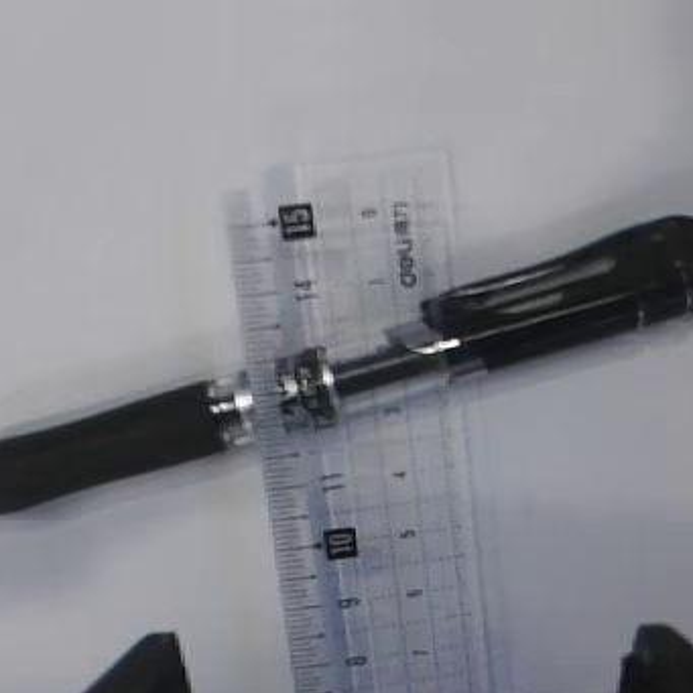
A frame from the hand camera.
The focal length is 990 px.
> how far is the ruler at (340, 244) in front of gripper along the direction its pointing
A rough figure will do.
6 centimetres
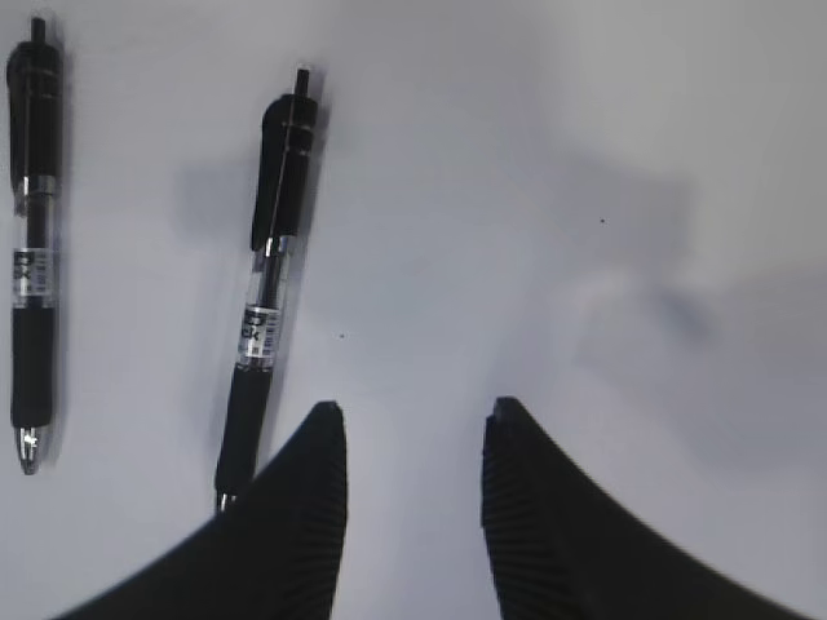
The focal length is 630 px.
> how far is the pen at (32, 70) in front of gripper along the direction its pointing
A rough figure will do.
12 centimetres
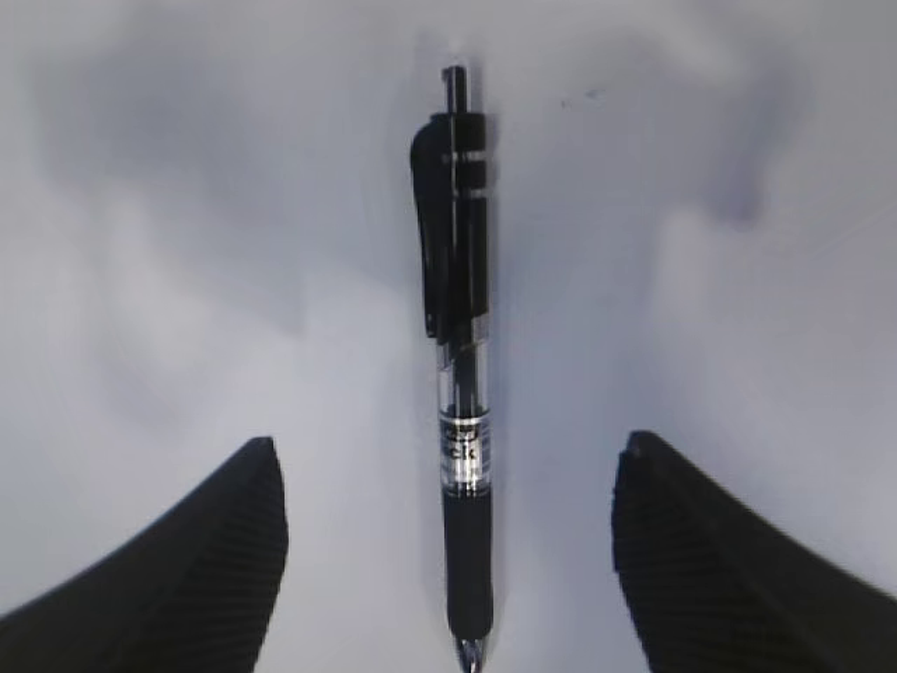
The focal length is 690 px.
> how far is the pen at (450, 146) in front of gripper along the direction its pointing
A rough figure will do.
4 centimetres
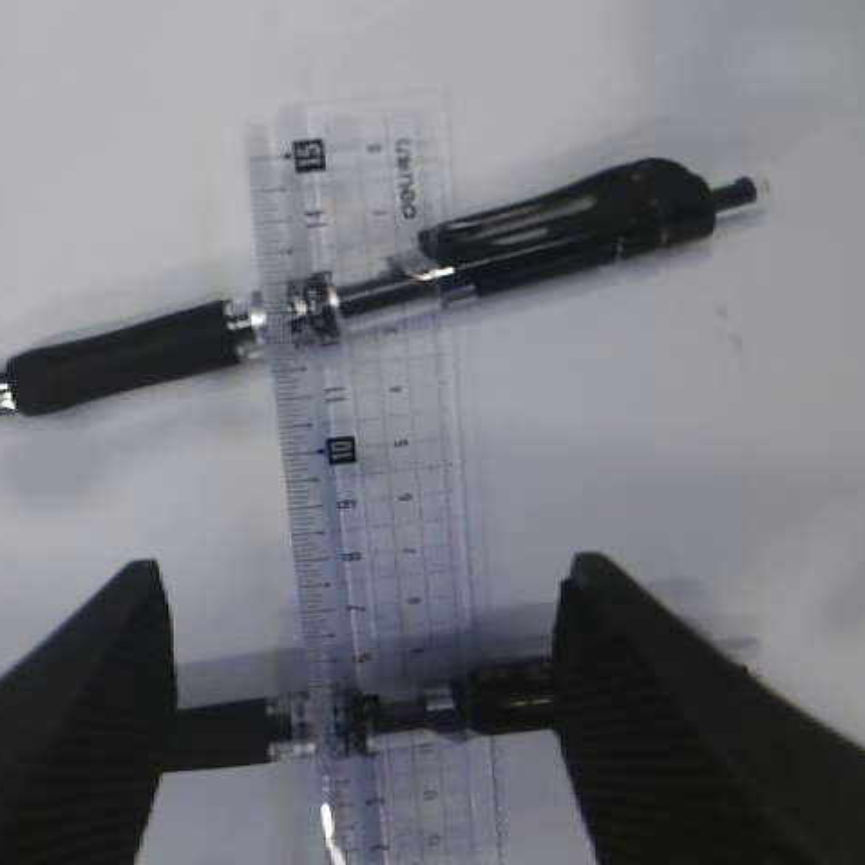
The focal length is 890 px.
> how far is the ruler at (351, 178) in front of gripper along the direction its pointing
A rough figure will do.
6 centimetres
